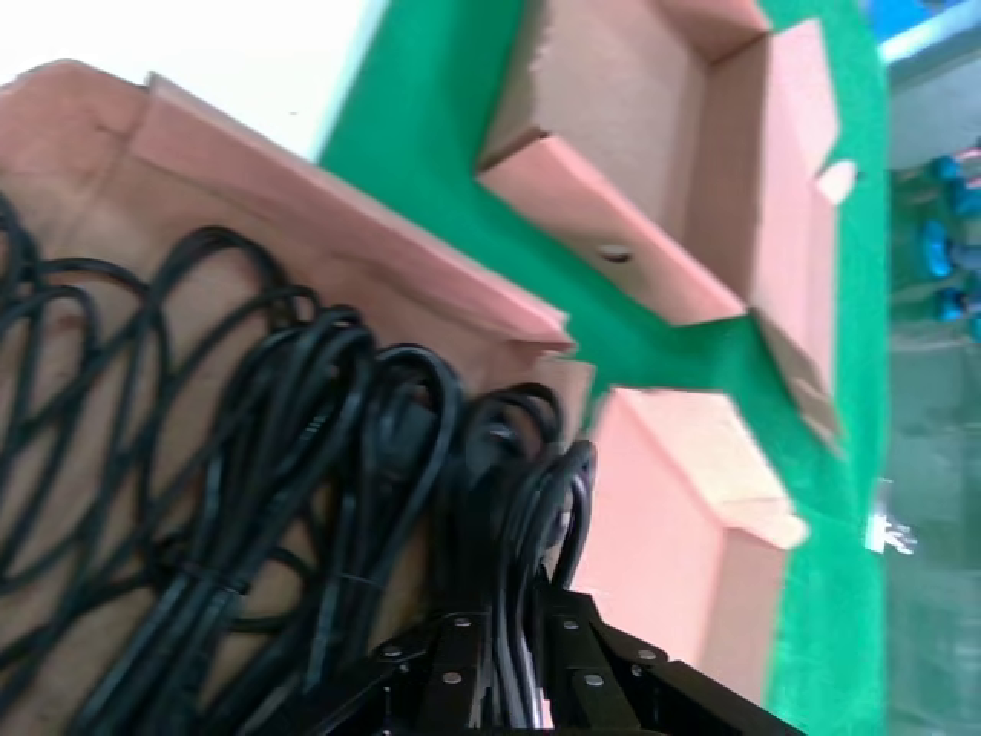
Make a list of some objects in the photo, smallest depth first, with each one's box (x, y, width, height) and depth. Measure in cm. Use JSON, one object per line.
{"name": "open cardboard box", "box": [0, 61, 592, 673], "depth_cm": 20.1}
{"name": "open cardboard box", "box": [573, 389, 235, 315], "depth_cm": 36.2}
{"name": "open cardboard box", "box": [480, 0, 371, 440], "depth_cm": 43.0}

